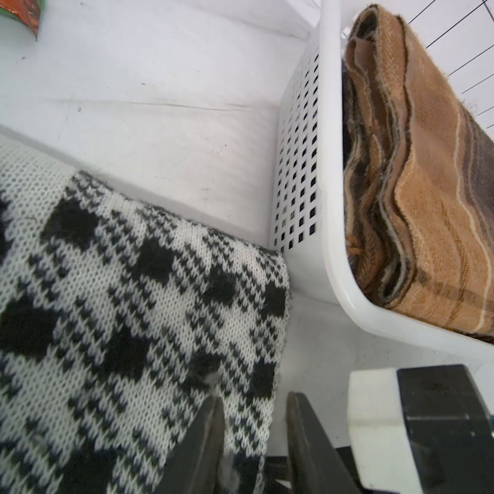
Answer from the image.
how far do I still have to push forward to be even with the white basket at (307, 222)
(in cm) Approximately 10.2 cm
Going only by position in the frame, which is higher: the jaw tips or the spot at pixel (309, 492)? The jaw tips
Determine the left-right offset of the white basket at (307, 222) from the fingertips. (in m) Right 0.042 m
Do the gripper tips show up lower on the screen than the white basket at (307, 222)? Yes
